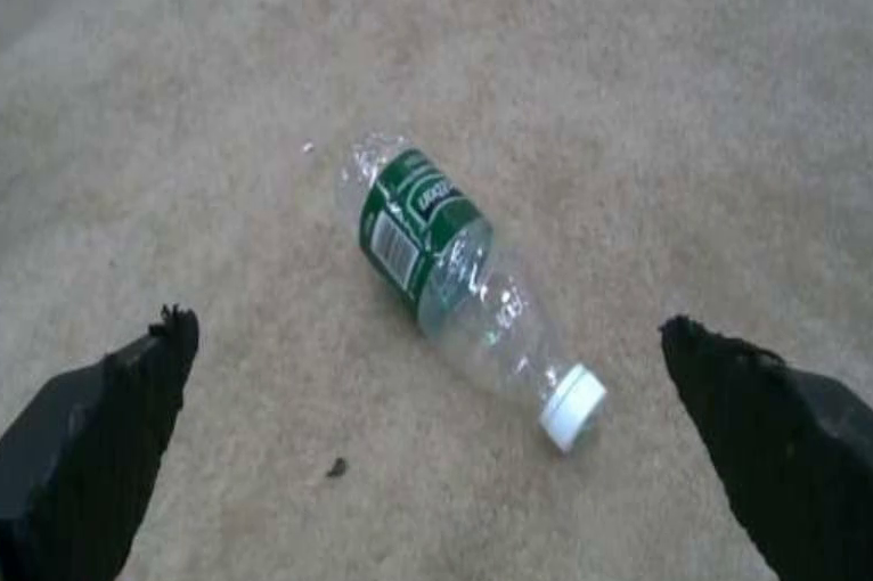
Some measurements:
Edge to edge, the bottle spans 5.4 centimeters.
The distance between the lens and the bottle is 28.9 centimeters.
